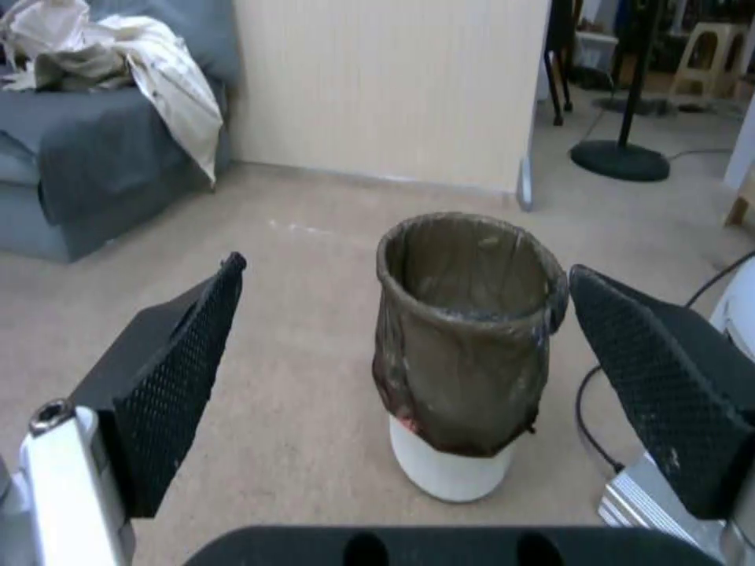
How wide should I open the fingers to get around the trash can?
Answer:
9.3 inches
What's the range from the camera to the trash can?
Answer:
17.9 inches
